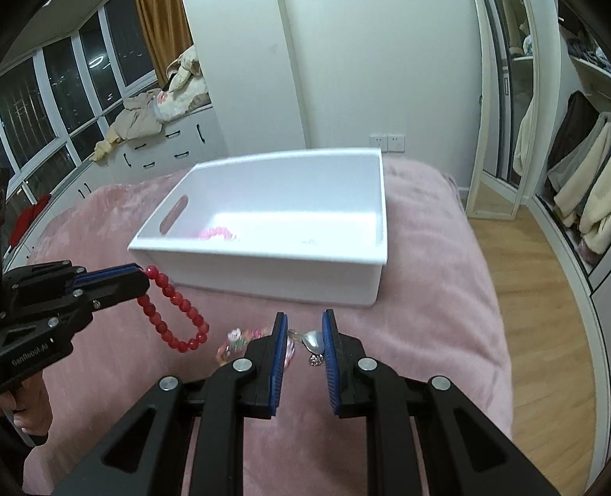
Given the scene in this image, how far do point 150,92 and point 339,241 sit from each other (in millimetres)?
2213

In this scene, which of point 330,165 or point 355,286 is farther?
point 330,165

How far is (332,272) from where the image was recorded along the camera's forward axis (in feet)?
0.68

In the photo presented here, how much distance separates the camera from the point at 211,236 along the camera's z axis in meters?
0.38

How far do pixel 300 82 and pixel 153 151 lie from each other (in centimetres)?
122.4

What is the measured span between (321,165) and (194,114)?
1.36 m

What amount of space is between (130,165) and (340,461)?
7.218 feet

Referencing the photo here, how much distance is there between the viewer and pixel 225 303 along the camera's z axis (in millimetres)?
283

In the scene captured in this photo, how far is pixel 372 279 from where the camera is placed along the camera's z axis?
0.21 metres

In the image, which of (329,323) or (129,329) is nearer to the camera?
(329,323)

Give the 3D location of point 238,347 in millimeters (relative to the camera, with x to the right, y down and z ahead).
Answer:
(-73, 108, 241)

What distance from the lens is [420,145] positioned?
1.04m

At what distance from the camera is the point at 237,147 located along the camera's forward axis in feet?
3.46

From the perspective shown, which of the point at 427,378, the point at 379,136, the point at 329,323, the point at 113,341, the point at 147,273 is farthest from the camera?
the point at 379,136

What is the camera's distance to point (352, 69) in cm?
82.8

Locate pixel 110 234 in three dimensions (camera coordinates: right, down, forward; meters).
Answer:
(-0.485, -0.040, 0.456)

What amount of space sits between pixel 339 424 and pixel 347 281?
131 millimetres

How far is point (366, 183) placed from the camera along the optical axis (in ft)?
1.01

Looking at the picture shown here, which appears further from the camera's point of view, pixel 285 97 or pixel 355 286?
pixel 285 97

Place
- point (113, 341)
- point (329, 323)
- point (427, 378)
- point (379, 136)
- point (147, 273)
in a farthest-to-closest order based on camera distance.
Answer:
point (379, 136)
point (113, 341)
point (427, 378)
point (147, 273)
point (329, 323)

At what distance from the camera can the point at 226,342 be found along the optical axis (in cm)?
24.6

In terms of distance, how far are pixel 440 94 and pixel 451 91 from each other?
0.193 ft

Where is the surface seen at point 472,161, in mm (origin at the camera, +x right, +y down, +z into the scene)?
(894, -473, 1013)
